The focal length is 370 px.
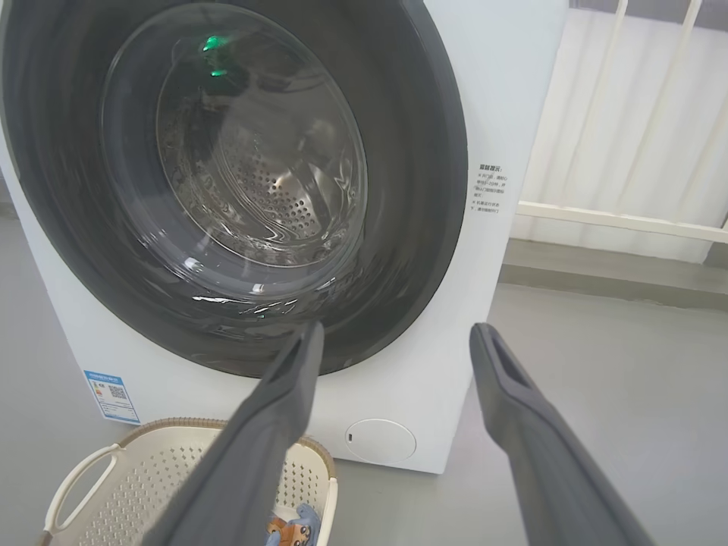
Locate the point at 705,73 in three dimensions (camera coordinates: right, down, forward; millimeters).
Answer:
(994, -587, 1040)

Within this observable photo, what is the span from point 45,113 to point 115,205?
10.3 centimetres

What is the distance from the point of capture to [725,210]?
116.3cm

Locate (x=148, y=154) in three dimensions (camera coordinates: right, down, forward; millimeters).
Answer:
(-247, -136, 450)

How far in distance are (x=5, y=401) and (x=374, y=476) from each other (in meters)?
0.692

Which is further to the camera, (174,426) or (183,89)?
(174,426)

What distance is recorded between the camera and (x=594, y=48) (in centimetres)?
109.9

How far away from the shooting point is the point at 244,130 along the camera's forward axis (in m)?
0.419

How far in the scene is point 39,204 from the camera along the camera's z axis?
0.422 m

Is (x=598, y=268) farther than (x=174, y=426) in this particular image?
Yes

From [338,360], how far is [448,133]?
0.866 feet

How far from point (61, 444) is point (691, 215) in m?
1.767

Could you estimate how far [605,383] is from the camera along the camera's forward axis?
2.626ft

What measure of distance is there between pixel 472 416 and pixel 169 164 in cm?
63.6

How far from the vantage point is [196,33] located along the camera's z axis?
14.37 inches

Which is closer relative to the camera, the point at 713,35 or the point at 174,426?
the point at 174,426

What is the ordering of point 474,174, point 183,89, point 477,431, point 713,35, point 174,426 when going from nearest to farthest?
point 474,174
point 183,89
point 174,426
point 477,431
point 713,35

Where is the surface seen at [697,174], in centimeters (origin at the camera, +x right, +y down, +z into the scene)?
(102.2, -30.8, 109.2)

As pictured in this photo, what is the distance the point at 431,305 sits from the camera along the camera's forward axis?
42.6cm

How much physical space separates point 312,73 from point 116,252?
299 mm

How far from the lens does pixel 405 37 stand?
0.284m

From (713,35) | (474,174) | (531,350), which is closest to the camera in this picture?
(474,174)

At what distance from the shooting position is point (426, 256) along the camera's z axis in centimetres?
35.7
